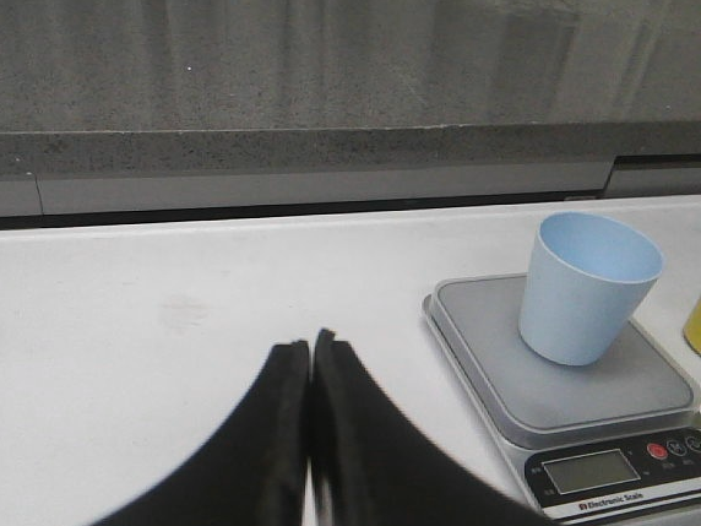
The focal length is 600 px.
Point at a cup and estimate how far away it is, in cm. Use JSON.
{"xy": [571, 309], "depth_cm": 37.3}
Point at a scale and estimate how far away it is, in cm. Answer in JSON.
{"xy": [598, 440], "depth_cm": 37.8}
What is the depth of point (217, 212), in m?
0.594
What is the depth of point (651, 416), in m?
0.380
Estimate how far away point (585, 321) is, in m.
0.375
